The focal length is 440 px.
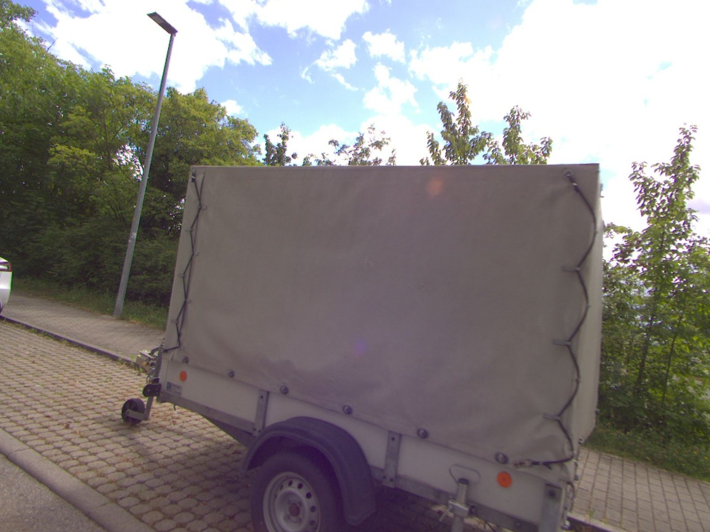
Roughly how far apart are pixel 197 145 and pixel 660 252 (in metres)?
9.93

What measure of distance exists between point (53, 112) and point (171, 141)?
3.86 meters

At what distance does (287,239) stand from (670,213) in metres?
6.41

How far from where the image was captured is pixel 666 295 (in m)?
6.00

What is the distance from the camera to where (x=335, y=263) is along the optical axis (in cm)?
239

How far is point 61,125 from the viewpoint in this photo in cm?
1396

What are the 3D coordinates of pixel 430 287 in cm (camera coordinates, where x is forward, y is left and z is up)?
(207, -36, -10)

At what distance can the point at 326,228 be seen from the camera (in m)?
2.44

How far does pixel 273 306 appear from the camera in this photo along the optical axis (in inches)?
101

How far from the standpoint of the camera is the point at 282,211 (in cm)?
263

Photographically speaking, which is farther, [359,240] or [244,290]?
[244,290]

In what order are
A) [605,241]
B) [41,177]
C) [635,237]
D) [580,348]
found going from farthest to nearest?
[41,177] > [635,237] > [605,241] > [580,348]

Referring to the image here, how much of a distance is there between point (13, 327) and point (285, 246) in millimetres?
6847

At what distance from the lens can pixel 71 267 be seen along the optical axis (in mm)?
11173

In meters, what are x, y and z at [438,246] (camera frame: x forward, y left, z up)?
(2.10, -0.40, 0.09)

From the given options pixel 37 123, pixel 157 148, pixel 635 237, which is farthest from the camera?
pixel 37 123

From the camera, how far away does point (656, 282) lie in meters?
5.98

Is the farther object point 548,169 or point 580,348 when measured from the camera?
point 548,169

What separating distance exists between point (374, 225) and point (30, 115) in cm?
1432

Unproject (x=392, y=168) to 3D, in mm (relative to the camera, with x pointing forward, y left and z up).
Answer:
(2244, -192, 479)

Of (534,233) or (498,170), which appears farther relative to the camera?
(498,170)

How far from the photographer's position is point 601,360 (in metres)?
2.59

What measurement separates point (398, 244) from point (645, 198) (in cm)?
608
